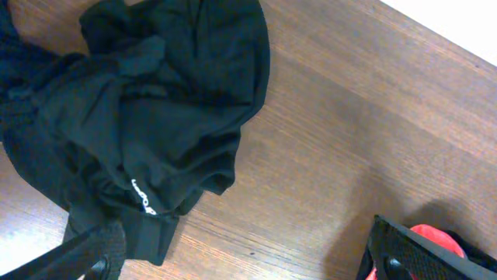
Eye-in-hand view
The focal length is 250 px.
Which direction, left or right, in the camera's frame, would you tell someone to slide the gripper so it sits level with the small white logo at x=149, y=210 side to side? Left
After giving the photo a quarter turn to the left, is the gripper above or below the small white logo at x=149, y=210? Above
